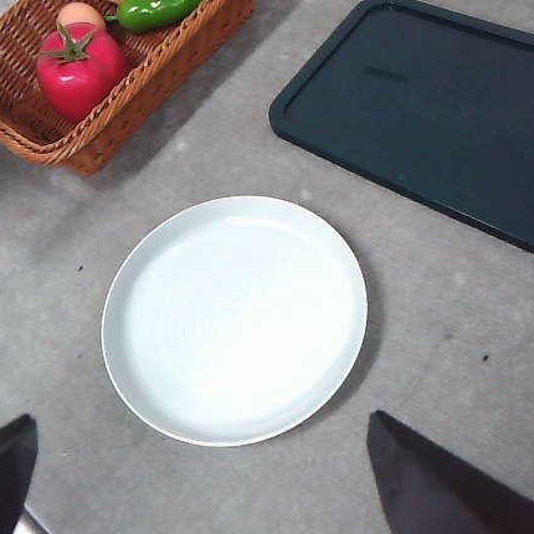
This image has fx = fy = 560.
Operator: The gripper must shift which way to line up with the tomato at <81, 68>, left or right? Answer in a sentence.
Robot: With respect to the fingers, the tomato at <81, 68> is located on the left.
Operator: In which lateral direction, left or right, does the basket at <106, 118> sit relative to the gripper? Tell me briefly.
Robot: Measured against the claw, the basket at <106, 118> lies left.
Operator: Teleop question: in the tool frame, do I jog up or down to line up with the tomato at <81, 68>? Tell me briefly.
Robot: You'd move up.
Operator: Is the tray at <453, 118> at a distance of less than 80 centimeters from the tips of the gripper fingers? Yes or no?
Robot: yes
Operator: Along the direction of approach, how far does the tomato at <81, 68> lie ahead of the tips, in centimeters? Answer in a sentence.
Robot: The remaining forward travel before the fingers are even with the tomato at <81, 68> is 40.2 centimeters.
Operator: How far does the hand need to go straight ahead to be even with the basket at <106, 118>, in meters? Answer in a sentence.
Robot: Along where the gripper points, the separation between its tips and the basket at <106, 118> is 0.356 meters.
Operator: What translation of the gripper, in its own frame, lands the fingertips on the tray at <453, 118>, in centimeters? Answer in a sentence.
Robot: It's 18.4 centimeters to the right, 4.4 centimeters up and 32.8 centimeters forward.
